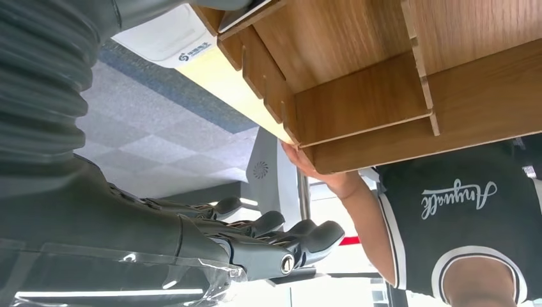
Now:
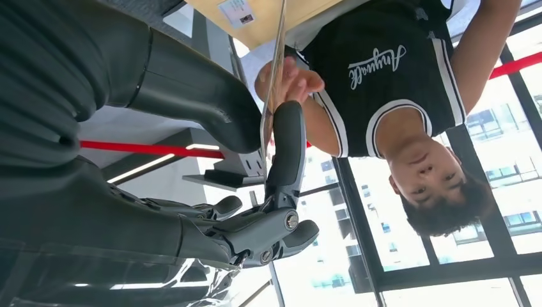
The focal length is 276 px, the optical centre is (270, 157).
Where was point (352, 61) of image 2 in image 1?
[428, 188]
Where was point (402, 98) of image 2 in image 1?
[486, 245]
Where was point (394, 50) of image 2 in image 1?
[481, 186]
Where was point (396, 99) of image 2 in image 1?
[478, 245]
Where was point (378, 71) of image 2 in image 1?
[458, 204]
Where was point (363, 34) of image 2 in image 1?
[445, 160]
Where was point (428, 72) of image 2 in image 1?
[524, 221]
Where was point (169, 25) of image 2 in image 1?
hidden
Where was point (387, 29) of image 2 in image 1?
[474, 161]
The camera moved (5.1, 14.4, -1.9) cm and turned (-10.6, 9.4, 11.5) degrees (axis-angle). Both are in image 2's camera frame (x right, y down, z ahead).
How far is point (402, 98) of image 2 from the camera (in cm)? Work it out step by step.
In image 1: (486, 245)
Lens distortion: small
With the camera's turn undone = (486, 245) rotated by (10.6, -9.4, -11.5) degrees = (423, 151)
Disparity in y = 151 - 98 = 53 px
Pixels from centre = 151 - 157 = -6 px
Depth = (focal length * move down - pixels from centre * move ahead) / disparity = (276 * 14.4 - (-6) * (-1.9)) / 53 = (3974.4 - 11.4) / 53 = 3963 / 53 = 74.8 cm
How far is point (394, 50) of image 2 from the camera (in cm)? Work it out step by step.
In image 1: (481, 186)
Lens distortion: small
With the camera's turn undone = (481, 186) rotated by (10.6, -9.4, -11.5) degrees = (415, 100)
Disparity in y = 100 - 50 = 50 px
Pixels from centre = 100 - 157 = -57 px
Depth = (focal length * move down - pixels from centre * move ahead) / disparity = (276 * 14.4 - (-57) * (-1.9)) / 50 = (3974.4 - 108.3) / 50 = 3866.1 / 50 = 77.3 cm
